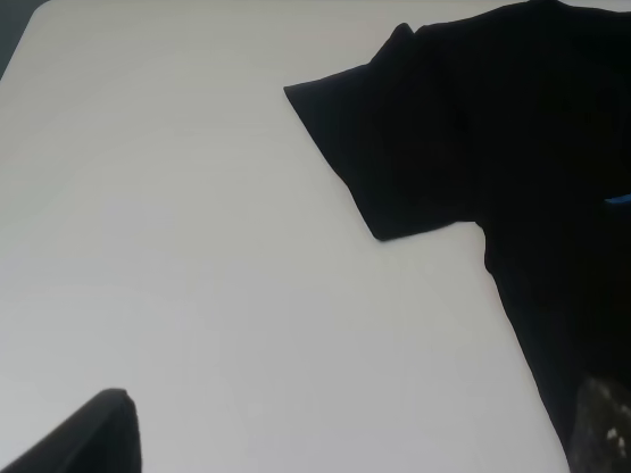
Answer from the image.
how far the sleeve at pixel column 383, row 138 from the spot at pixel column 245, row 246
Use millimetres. 150 mm
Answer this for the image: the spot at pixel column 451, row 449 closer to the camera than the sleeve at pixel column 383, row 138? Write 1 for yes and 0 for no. 1
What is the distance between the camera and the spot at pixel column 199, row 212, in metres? 0.516 m
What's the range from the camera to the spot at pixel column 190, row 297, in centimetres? 46.9 cm
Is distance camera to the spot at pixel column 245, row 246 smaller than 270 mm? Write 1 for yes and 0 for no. 0
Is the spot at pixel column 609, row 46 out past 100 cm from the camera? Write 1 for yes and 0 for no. 0
